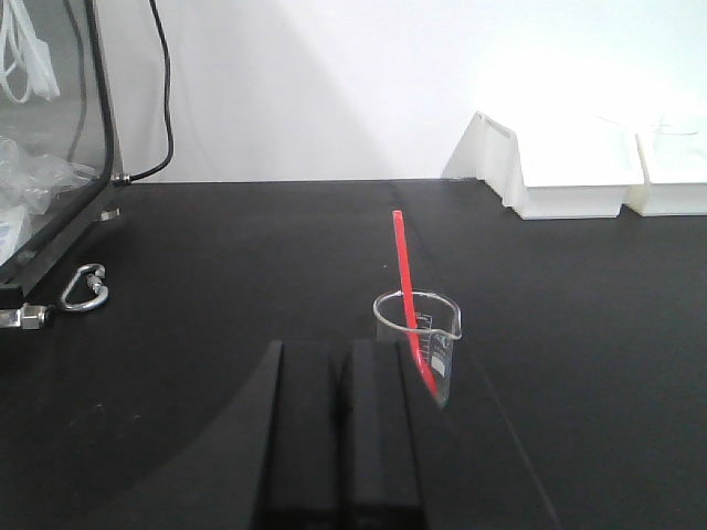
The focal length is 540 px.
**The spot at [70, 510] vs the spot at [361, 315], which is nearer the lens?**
the spot at [70, 510]

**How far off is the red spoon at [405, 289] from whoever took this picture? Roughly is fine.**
around 40cm

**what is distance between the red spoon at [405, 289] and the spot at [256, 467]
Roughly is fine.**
around 33cm

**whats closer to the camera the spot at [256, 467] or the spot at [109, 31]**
the spot at [256, 467]

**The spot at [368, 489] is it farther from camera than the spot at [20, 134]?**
no

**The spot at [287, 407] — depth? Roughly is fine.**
around 9cm

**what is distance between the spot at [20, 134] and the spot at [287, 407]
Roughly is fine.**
around 61cm

